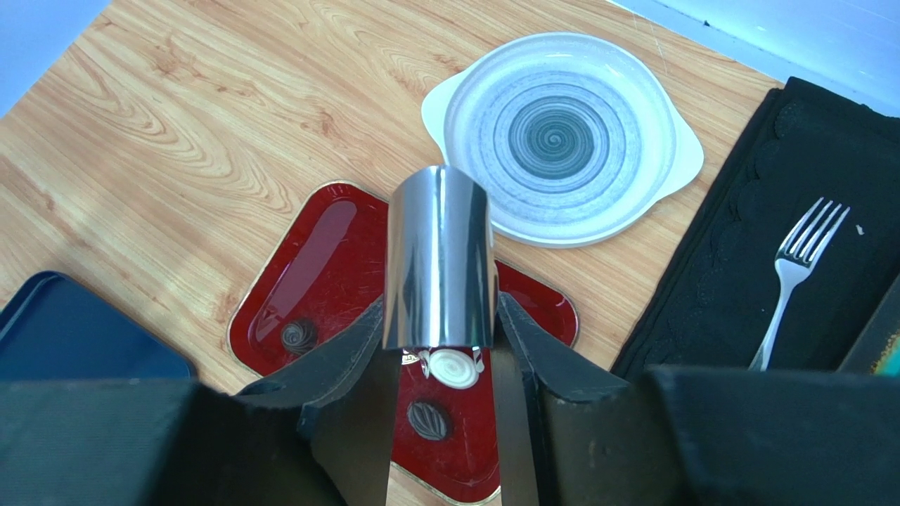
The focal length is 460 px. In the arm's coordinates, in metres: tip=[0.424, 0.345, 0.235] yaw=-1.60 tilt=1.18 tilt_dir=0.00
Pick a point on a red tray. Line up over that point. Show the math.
Red tray: at (316, 249)
Going straight down, the gripper lands at: (442, 303)
Offset right in the picture ≈ -0.124 m
Offset up in the picture ≈ 0.087 m
Picture right, in the arm's axes = (cos(yaw), sin(yaw)) = (cos(-1.60), sin(-1.60)) = (-0.029, -1.000)
Picture up, in the arm's axes = (-sin(yaw), cos(yaw)) = (1.000, -0.029)
Move = offset right × picture right + offset up × picture up = -0.124 × (-0.029, -1.000) + 0.087 × (1.000, -0.029) = (0.091, 0.121) m
Goal = tip + move = (0.424, 0.345) + (0.091, 0.121) = (0.515, 0.466) m
Length of the move = √(0.091² + 0.121²) = 0.151 m
Lined up already (within 0.02 m)? 0.151 ≥ 0.02, so no
